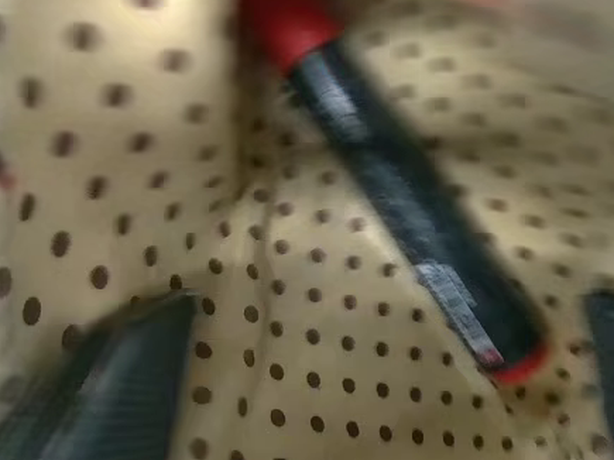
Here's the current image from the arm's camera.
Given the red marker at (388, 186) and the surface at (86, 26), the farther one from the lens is the red marker at (388, 186).
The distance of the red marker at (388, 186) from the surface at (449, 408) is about 0.053 m.
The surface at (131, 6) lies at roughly 0.084 m from the camera.
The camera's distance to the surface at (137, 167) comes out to 0.090 m.
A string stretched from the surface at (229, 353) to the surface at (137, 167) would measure 0.041 m.
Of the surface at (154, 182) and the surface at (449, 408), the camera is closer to the surface at (154, 182).
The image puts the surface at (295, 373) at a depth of 0.117 m.
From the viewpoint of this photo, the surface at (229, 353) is 0.109 m away.
